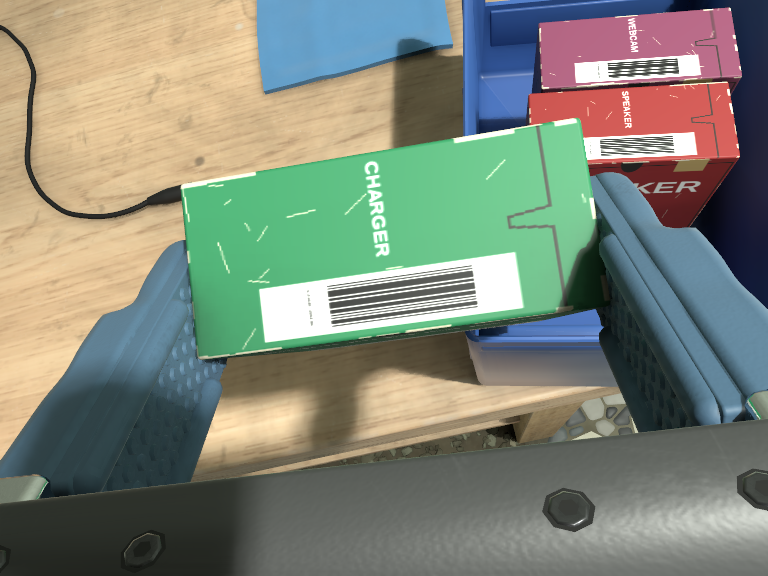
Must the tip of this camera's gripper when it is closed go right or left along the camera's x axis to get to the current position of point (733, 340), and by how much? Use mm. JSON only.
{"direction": "right", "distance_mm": 46}

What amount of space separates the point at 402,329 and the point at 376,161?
0.120 ft

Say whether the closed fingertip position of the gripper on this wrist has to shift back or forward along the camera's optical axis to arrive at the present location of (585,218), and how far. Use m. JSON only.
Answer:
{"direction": "back", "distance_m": 0.027}

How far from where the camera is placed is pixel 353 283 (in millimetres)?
132

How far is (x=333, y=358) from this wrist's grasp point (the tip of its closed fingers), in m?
0.26

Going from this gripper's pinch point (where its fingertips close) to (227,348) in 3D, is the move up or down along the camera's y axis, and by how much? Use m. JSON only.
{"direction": "down", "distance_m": 0.021}

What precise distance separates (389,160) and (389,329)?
1.43 inches

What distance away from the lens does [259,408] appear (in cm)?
39.8

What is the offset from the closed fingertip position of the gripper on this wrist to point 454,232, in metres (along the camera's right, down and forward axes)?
(0.012, -0.004, -0.023)

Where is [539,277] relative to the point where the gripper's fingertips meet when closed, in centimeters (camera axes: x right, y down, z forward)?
(2.9, 0.5, -2.6)

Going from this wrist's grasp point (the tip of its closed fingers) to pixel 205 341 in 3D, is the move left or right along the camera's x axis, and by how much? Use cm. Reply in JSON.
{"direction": "left", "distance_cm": 4.2}

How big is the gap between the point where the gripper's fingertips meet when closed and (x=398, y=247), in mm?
22

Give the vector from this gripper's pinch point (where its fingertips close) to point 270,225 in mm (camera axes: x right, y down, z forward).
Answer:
(-28, -6, -18)

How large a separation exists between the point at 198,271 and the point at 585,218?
0.08m

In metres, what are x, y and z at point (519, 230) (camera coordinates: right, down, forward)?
(0.028, -0.012, 0.128)

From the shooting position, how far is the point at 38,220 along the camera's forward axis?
47.6cm

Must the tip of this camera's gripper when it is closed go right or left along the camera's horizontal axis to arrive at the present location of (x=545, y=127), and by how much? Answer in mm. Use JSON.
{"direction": "right", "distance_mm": 31}

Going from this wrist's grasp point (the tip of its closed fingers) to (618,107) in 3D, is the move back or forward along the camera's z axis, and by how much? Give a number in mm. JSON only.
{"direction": "forward", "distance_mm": 135}

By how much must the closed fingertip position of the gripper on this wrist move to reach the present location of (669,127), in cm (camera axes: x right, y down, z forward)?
(12.7, -6.6, 12.8)

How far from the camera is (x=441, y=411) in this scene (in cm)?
37.9
